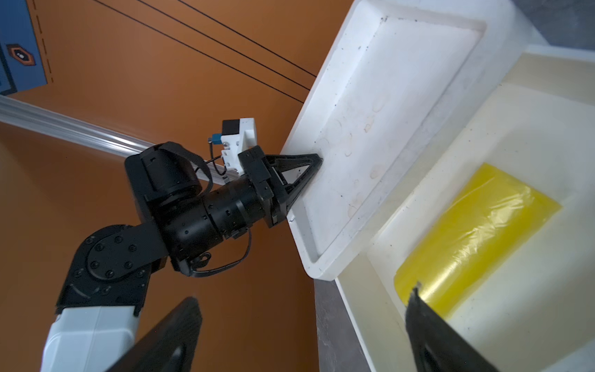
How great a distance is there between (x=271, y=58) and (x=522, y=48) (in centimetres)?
46.1

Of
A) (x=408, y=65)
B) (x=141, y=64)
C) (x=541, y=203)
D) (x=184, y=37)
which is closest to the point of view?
(x=541, y=203)

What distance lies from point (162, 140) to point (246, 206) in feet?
1.75

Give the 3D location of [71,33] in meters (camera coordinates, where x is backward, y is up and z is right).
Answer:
(-0.464, 0.286, -0.455)

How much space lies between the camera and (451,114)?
0.522 feet

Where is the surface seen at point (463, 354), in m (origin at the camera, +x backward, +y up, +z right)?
(-0.066, -0.044, 0.046)

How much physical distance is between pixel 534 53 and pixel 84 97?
80.1 cm

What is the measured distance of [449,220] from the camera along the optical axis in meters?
0.19

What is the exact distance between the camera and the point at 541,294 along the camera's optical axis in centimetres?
16.6

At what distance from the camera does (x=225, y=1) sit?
1.412 ft

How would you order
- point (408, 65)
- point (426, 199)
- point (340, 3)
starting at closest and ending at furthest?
point (408, 65) → point (426, 199) → point (340, 3)

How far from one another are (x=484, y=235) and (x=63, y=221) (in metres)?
0.75

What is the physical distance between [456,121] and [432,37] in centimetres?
9.3

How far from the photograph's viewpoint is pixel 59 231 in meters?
0.52

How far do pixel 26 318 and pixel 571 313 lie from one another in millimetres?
742

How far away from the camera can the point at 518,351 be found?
17.1cm

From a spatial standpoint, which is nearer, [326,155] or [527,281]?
[527,281]

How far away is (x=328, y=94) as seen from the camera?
327 millimetres

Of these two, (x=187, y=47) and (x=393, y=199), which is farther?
(x=187, y=47)

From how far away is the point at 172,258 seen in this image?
0.26 m

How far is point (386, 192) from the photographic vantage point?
197mm

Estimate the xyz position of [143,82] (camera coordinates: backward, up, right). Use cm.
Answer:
(-54.4, 22.7, -35.9)

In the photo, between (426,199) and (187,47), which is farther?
(187,47)
